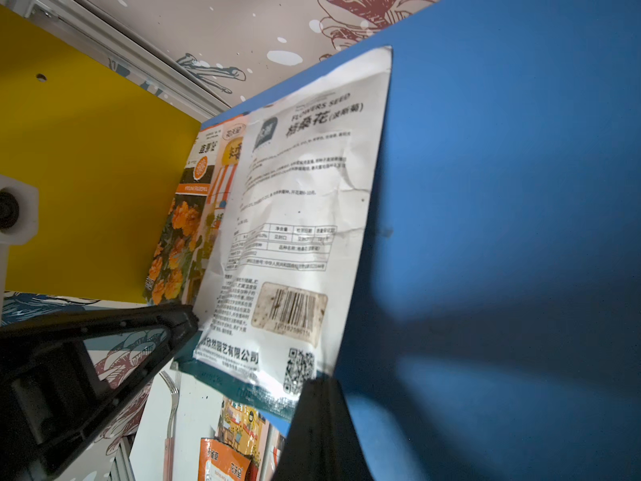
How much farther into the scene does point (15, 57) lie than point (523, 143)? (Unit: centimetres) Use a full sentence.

The front-to-back separation from point (523, 143) back to point (15, 57) is 12.1 centimetres.

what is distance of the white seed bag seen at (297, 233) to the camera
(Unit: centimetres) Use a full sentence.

The white seed bag seen at (297, 233) has a depth from the camera of 13.0 centimetres.

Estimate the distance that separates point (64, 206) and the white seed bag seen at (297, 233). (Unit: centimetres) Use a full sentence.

The distance of point (64, 206) from the white seed bag seen at (297, 233) is about 24.1 centimetres.

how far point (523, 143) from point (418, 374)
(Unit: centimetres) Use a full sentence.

The segment joining point (523, 143) and point (418, 374) has a length of 7.9 centimetres.

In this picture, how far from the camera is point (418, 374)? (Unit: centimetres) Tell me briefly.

The camera's distance to point (418, 374) comes out to 9.2 centimetres.

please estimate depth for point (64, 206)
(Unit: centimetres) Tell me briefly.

In camera coordinates, point (64, 206) has a depth of 23.6 centimetres.

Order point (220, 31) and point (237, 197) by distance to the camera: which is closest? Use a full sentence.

Weighing point (220, 31) against point (237, 197) for camera distance, the nearer is point (237, 197).

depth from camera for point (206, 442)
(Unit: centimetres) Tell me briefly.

The camera's distance to point (206, 442) comes out to 38.2 centimetres.

